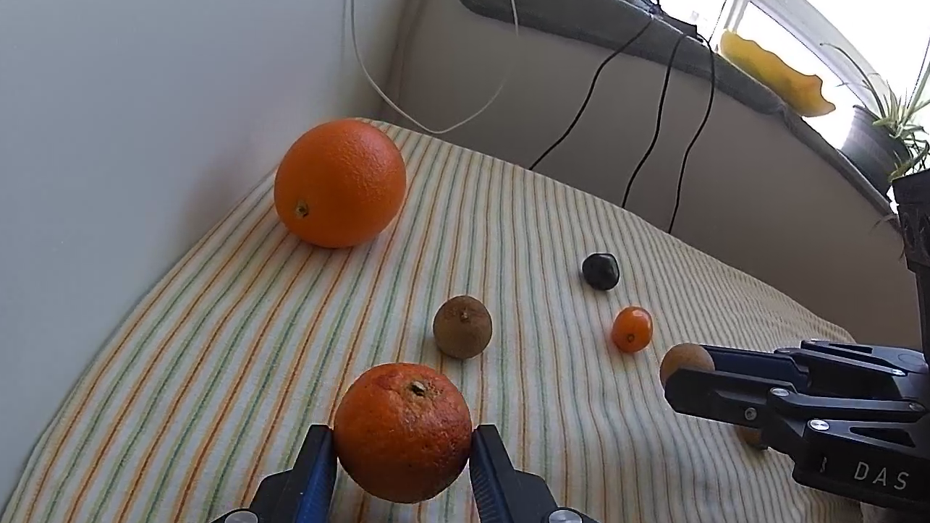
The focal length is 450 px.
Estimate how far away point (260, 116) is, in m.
0.223
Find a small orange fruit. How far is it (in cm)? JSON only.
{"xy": [341, 182], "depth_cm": 19.4}
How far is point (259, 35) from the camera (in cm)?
18.1
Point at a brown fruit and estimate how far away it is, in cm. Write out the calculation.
Location: (462, 326)
Edges: (448, 299), (476, 354)
Size in the image = sqrt((476 - 448)**2 + (354 - 299)**2) = 62 px
Actual size ~ 2.5 cm
Depth = focal length * actual size / size in the image = 450 * 2.5 / 62 = 18.1 cm
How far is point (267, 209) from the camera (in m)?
0.236
